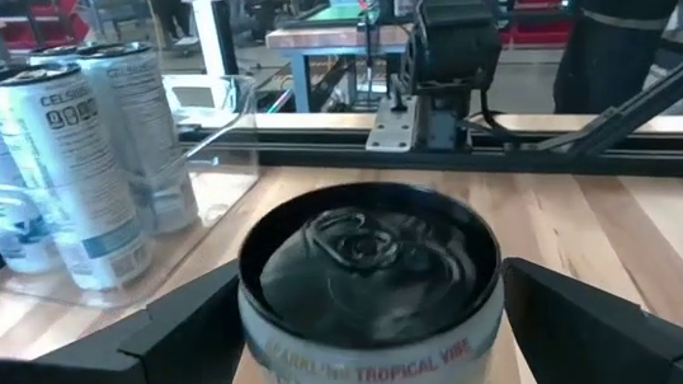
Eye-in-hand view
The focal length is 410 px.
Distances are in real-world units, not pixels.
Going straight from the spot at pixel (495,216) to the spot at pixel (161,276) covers 11 inches.
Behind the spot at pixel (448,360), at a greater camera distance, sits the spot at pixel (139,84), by 10 inches.
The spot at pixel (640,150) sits 17 inches from the camera.
